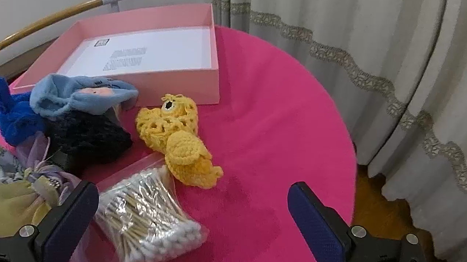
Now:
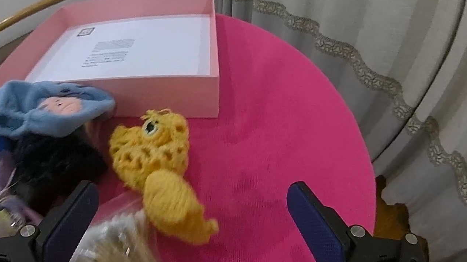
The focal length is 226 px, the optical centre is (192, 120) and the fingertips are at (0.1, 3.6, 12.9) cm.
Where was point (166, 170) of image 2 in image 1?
[183, 130]
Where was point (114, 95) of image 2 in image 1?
[137, 86]
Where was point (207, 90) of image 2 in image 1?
[209, 80]
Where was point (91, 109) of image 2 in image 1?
[121, 94]
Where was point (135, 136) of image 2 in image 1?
[157, 114]
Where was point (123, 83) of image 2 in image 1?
[144, 77]
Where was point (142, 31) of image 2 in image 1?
[151, 41]
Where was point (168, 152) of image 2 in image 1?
[183, 121]
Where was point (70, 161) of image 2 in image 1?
[105, 134]
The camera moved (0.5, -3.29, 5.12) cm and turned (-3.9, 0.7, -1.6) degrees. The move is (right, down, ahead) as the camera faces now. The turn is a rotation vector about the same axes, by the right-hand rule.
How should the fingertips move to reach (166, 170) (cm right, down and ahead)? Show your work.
Same point in image 1: (183, 130)
Lens distortion: small
With the camera's turn undone = (183, 130) rotated by (3.9, -0.7, 1.6) degrees = (180, 114)
Parallax in y = 114 - 170 = -56 px
Pixels from centre = 114 - 120 = -6 px
Depth = (focal length * move down - pixels from centre * move ahead) / parallax = (226 * (-3.29) - (-6) * 5.12) / (-56) = (-743.54 - (-30.72)) / (-56) = -712.82 / (-56) = 12.7 cm
Right of the camera = (x - centre x) * depth / focal length = (166 - 192) * 12.7 / 226 = -1.5 cm
Down from the camera = (y - centre y) * depth / focal length = (170 - 120) * 12.7 / 226 = 2.8 cm
From the fingertips = (right, down, depth) - fingertips = (-1.5, 2.8, 12.7) - (0.1, 3.6, 12.9) = (-1.6, -0.8, -0.2) cm
Is that point where the fingertips would close? yes
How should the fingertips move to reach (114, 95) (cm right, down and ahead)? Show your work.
Same point in image 1: (137, 86)
Lens distortion: small
With the camera's turn undone = (137, 86) rotated by (3.9, -0.7, 1.6) degrees = (135, 68)
Parallax in y = 68 - 95 = -27 px
Pixels from centre = 68 - 120 = -52 px
Depth = (focal length * move down - pixels from centre * move ahead) / parallax = (226 * (-3.29) - (-52) * 5.12) / (-27) = (-743.54 - (-266.24)) / (-27) = -477.3 / (-27) = 17.7 cm
Right of the camera ~ -6.4 cm
Down from the camera ~ -2.1 cm
From the fingertips = (right, down, depth) - fingertips = (-6.4, -2.1, 17.7) - (0.1, 3.6, 12.9) = (-6.5, -5.7, 4.8) cm
Is that point where the fingertips would close? no
